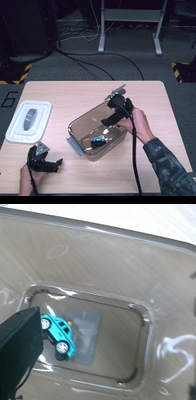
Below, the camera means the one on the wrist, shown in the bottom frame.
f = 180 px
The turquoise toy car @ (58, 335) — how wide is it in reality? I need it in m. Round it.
0.03 m
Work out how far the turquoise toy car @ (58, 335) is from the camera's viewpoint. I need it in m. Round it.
0.21 m
